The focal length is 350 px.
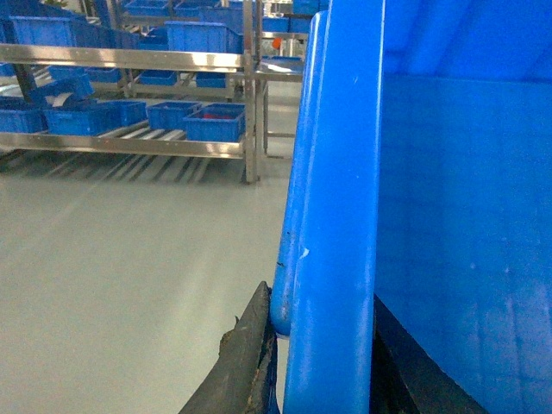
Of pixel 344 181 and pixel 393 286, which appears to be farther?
pixel 393 286

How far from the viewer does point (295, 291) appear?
0.07 m

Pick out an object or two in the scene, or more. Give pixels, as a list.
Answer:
- shelf (129,142)

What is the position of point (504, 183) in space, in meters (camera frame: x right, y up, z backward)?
(0.155, 0.023, -0.246)

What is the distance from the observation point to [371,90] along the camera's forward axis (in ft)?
0.27

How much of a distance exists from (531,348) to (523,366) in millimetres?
12

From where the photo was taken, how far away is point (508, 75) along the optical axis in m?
0.27

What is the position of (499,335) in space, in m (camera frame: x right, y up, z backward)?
(0.130, -0.073, -0.211)

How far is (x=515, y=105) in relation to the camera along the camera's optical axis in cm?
26.6

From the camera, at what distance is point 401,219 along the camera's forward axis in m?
0.24

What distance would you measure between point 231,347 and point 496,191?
23.6 cm

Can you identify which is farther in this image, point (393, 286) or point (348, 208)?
point (393, 286)

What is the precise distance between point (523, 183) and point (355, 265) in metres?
0.24

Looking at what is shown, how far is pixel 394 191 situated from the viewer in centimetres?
24.3

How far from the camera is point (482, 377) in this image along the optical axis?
20.2 cm

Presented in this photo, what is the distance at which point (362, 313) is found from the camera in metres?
0.07

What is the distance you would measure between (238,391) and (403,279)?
7.03 inches

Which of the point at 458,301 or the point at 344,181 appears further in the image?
the point at 458,301
